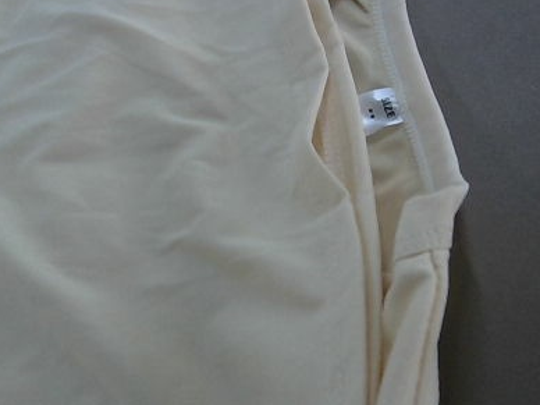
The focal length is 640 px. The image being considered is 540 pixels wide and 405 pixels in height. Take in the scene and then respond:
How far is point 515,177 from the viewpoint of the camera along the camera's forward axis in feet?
0.778

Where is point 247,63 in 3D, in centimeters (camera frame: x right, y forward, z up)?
(-1.1, 30.1, 6.5)

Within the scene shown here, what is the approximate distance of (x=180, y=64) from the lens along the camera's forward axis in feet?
1.029

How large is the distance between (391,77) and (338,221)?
0.239ft

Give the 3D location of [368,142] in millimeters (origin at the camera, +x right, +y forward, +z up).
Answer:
(41, 264, 25)

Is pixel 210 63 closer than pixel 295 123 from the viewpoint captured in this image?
No

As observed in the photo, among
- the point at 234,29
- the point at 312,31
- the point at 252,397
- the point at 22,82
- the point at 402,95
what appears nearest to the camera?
the point at 252,397

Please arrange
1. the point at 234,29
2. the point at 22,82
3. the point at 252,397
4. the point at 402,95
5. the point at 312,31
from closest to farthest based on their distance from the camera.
the point at 252,397 < the point at 402,95 < the point at 312,31 < the point at 234,29 < the point at 22,82

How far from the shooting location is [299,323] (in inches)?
9.15

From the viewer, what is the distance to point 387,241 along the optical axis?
0.244m

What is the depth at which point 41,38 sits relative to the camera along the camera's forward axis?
345mm

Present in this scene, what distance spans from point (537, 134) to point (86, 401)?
0.201 metres

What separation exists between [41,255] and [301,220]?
11.6 cm

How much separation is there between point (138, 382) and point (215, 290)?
44 mm

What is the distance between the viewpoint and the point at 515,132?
244 millimetres

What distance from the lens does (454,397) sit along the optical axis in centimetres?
21.3

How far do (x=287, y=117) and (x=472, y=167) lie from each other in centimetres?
8.2

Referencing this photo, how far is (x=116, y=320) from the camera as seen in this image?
25.9 centimetres

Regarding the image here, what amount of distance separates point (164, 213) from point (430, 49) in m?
0.135

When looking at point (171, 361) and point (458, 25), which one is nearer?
point (171, 361)

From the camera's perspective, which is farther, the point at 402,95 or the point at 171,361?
the point at 402,95

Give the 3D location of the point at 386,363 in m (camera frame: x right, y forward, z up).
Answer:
(0.039, 0.214, -0.054)

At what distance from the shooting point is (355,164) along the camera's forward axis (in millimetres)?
258
